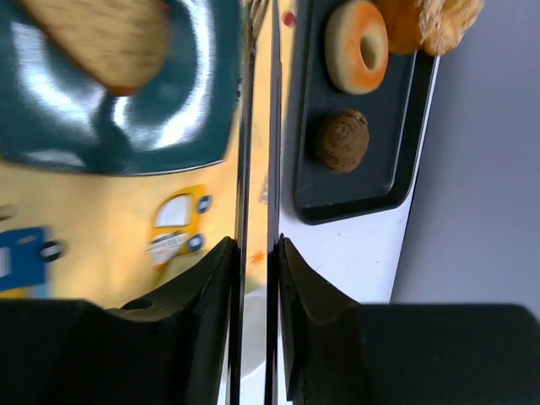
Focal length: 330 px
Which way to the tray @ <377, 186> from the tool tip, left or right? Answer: Looks like right.
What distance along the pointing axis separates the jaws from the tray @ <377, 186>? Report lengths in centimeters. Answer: 25.8 centimeters from the fingertips.
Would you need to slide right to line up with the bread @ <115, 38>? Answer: no
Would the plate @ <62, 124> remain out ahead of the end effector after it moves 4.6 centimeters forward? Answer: yes
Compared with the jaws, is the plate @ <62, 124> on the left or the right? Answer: I'm going with left.
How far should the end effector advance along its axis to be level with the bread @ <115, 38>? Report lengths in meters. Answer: 0.140 meters from the fingertips.
